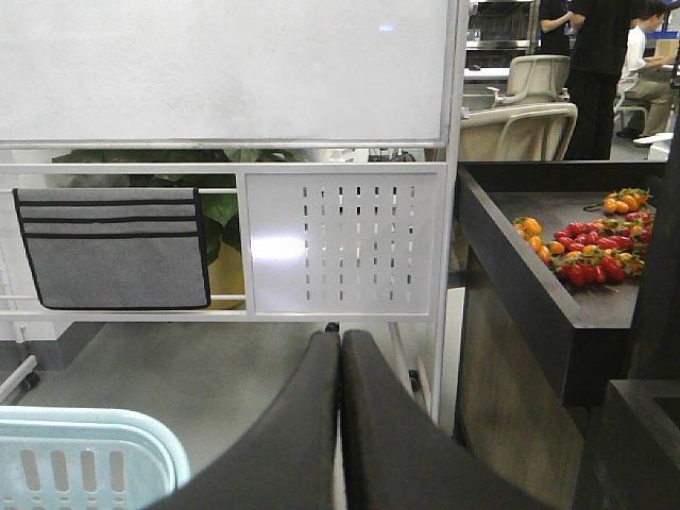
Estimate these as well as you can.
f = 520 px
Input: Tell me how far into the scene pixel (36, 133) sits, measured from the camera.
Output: 1.110 meters
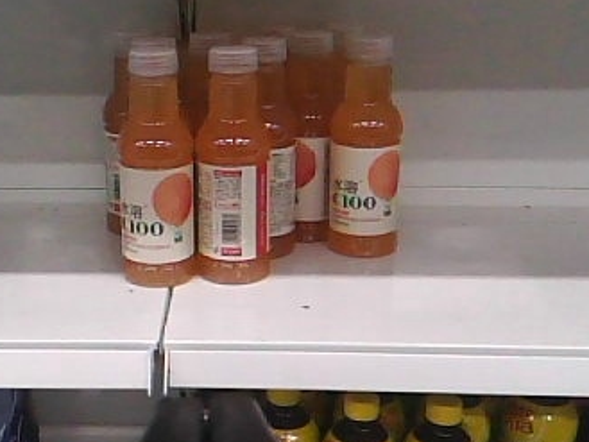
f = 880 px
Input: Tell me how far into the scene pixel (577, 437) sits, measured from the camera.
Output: 0.914 meters
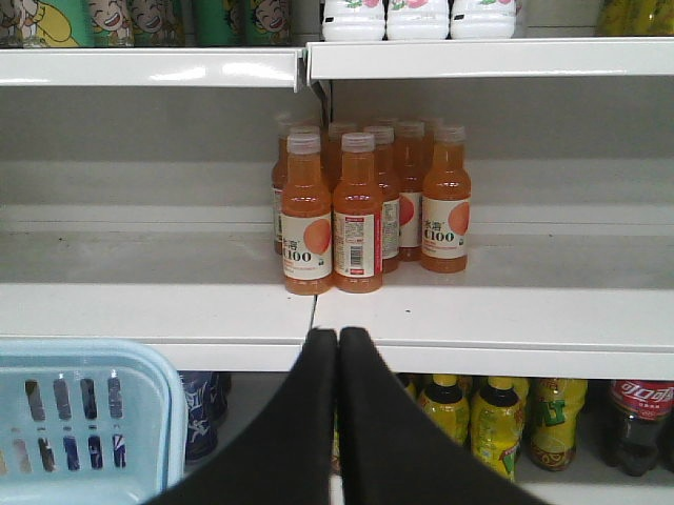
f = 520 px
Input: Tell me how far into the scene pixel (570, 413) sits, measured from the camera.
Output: 0.728 meters
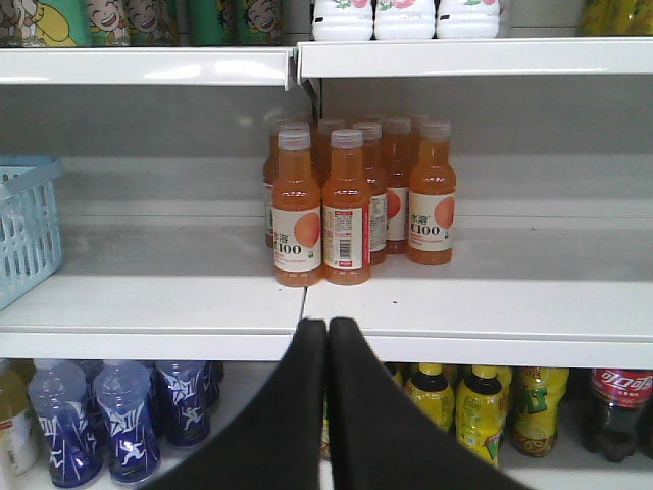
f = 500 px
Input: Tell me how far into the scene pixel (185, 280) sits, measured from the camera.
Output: 0.679 meters
